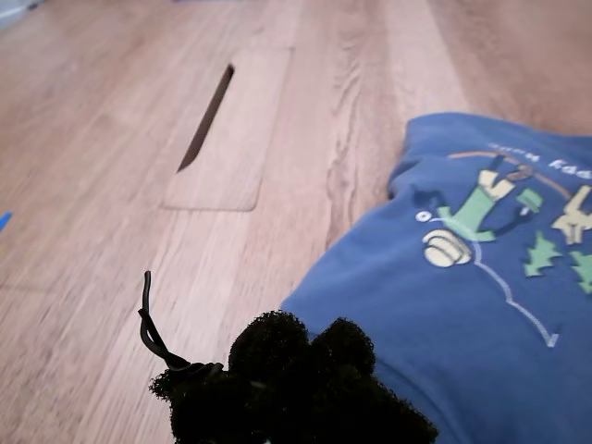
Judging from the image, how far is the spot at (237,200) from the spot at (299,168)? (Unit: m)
About 0.067 m.
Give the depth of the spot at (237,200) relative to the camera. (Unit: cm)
29.0 cm or so.
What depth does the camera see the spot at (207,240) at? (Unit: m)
0.264 m from the camera.
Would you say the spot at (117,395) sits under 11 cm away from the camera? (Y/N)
N.
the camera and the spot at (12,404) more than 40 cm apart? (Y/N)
N.
